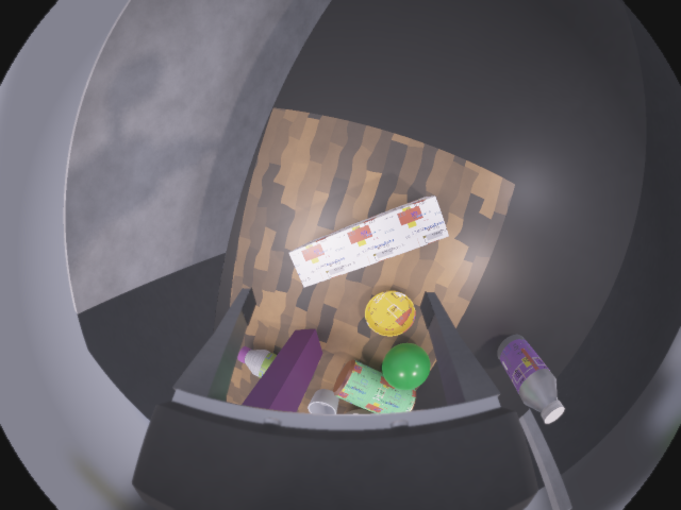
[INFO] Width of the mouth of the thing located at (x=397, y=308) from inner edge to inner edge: 6.8 centimeters
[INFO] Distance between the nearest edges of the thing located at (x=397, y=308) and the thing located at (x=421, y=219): 5.4 centimeters
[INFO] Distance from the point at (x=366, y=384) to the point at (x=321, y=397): 11.3 centimeters
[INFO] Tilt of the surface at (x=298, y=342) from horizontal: 90°
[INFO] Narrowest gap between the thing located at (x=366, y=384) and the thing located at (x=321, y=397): 4.1 centimeters
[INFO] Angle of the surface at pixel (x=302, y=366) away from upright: 0°
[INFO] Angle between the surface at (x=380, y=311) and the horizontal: 0°
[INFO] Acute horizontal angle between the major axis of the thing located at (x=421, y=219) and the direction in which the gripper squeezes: 24°
